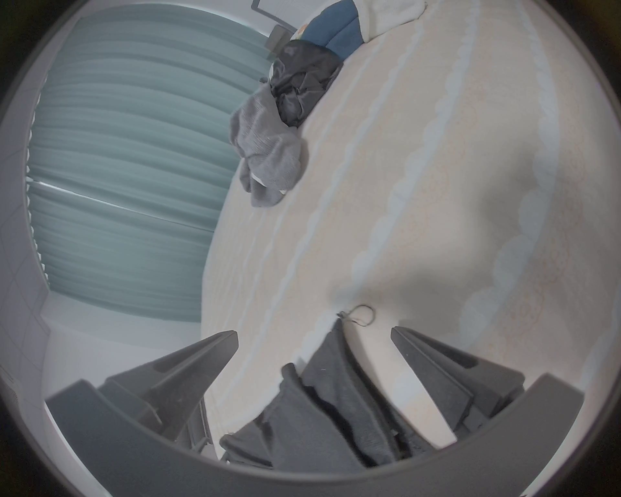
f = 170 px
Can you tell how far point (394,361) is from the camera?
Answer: 8.4 cm
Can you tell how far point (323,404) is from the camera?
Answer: 10.0 cm
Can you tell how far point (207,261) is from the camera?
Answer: 116.0 cm
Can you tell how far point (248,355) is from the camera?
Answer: 24.9 cm
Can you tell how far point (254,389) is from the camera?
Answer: 21.5 cm
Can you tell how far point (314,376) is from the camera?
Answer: 11.4 cm
